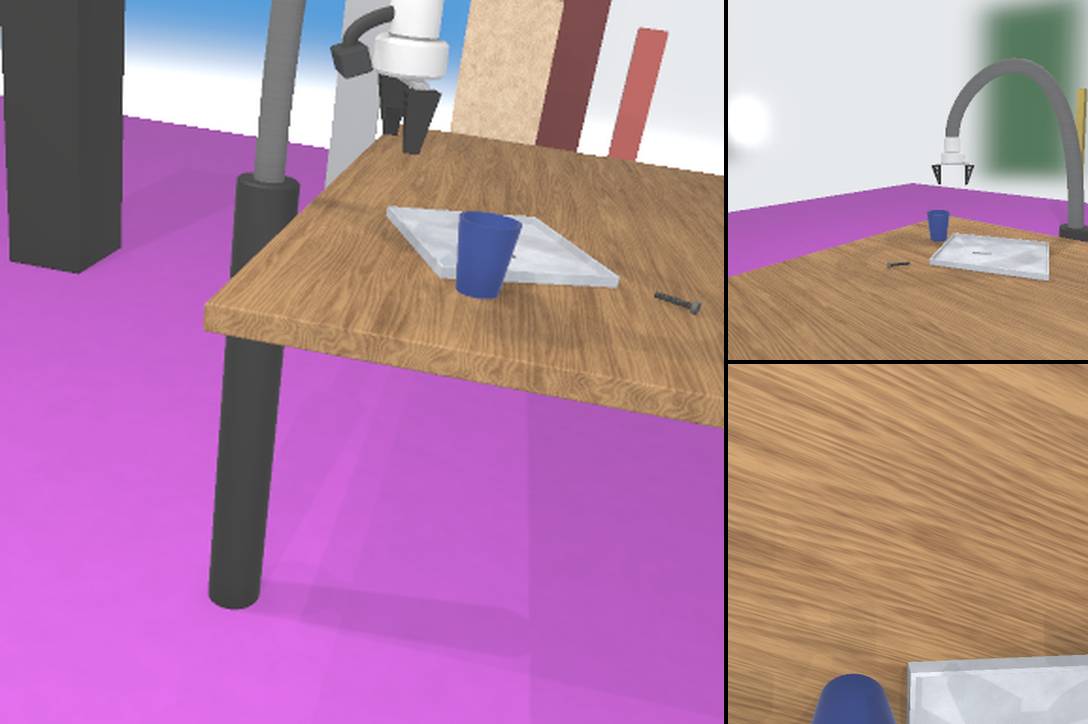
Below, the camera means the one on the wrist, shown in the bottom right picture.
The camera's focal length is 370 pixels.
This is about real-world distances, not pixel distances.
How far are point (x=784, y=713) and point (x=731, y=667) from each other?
4.9 centimetres
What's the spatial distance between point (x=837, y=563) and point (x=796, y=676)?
8.5 centimetres
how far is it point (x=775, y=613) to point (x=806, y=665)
4.2 centimetres
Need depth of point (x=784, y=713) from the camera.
23.4 centimetres
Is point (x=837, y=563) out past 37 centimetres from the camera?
No
